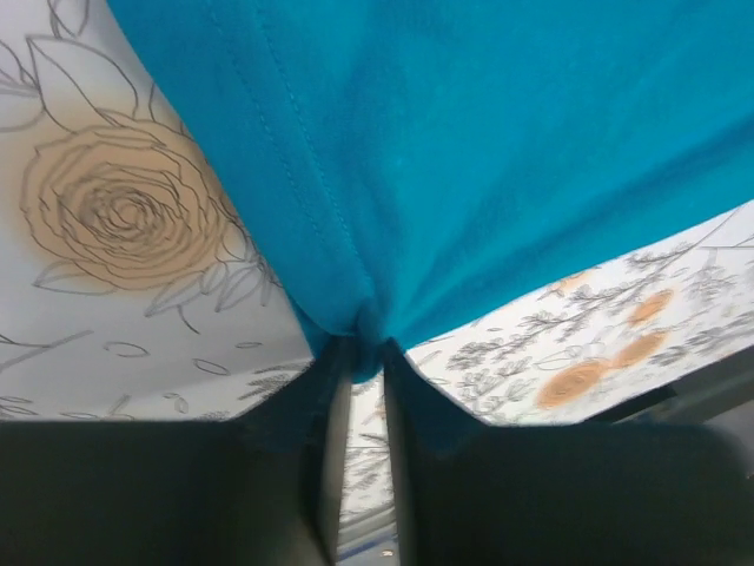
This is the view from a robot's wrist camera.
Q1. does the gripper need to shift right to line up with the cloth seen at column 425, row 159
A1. Yep

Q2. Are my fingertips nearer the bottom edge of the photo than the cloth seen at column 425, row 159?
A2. Yep

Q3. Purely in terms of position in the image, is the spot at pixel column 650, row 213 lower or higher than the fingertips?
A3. Higher

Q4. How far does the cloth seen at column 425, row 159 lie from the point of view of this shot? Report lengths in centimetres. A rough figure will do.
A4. Roughly 12 cm

